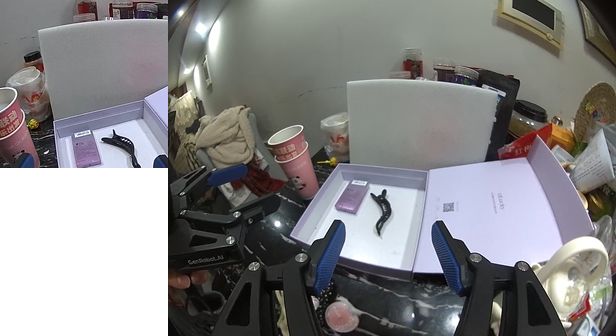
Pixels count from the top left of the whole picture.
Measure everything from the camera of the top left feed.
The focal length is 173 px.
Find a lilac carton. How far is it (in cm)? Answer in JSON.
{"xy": [86, 150], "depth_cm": 35.0}
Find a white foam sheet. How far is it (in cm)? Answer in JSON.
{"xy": [115, 64], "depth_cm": 37.7}
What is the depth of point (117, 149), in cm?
36.3
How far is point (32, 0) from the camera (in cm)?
44.7
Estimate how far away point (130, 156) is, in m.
0.34
